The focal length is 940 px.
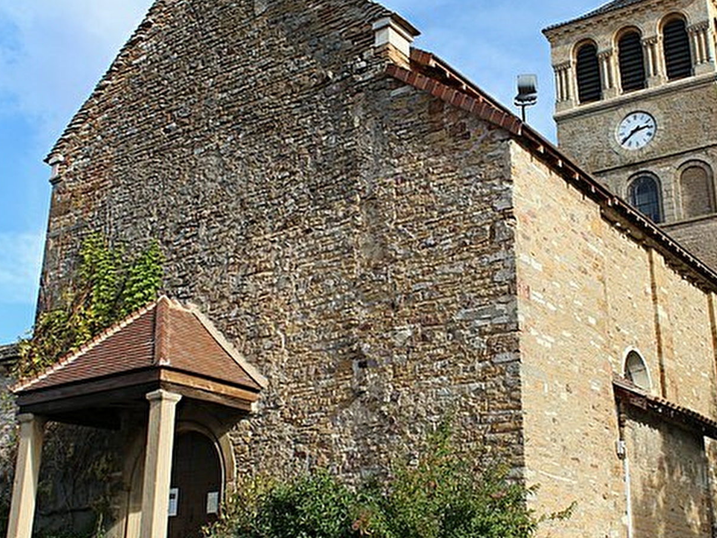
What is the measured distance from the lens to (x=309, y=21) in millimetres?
13880

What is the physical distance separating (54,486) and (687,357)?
1039cm

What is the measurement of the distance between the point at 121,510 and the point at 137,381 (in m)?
2.66

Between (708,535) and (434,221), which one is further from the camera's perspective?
(708,535)

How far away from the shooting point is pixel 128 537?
41.9ft

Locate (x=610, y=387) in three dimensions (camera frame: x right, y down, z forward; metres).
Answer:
(3.28, 1.53, 12.06)

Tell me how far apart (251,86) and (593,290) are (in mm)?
5984

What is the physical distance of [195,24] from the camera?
15643mm

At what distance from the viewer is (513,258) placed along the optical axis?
1083 centimetres

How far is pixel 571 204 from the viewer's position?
1243 cm

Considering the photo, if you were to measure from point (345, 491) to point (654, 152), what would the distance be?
2059 centimetres

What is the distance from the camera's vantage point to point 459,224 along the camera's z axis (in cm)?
1139

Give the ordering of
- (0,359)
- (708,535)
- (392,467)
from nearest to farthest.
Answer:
(392,467) < (708,535) < (0,359)

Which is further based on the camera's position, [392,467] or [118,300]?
[118,300]

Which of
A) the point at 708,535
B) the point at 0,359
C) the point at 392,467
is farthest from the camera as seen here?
the point at 0,359

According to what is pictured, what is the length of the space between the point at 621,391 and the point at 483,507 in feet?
11.1

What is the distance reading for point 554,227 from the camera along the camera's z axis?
1183cm

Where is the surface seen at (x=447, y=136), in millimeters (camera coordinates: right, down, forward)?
(1119, -1669, 11819)

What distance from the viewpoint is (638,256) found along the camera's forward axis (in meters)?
14.8

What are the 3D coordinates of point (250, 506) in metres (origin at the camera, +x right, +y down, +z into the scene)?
(-1.34, 2.96, 11.81)

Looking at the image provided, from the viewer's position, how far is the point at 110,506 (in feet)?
42.9

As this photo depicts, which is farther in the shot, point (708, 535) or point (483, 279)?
point (708, 535)

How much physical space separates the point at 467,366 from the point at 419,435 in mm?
981
